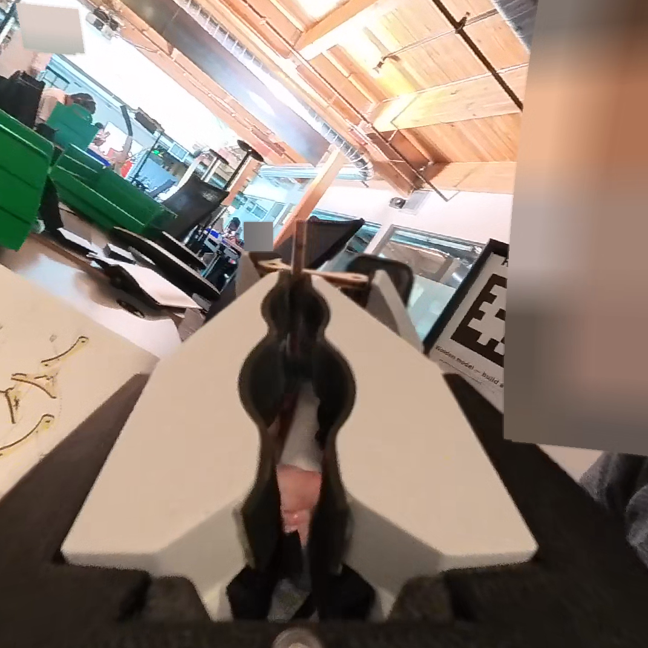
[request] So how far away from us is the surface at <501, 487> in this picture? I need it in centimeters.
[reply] 7.4cm
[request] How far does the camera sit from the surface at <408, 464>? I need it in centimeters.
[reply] 7.7cm
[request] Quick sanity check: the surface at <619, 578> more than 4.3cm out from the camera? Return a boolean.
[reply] True
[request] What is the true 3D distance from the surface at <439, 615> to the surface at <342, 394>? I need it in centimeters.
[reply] 4.7cm
